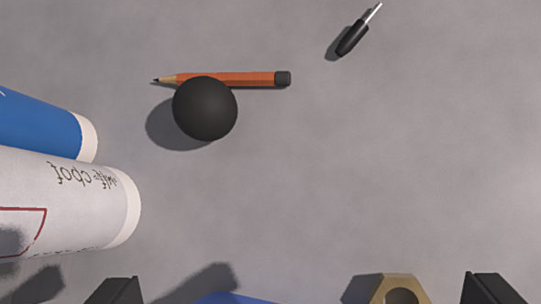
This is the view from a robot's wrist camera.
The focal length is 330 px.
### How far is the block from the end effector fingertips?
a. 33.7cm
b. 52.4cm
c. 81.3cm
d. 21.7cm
d

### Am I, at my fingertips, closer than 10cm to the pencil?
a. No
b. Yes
a

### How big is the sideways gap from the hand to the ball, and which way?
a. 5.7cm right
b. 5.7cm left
b

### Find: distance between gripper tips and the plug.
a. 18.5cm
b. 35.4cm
a

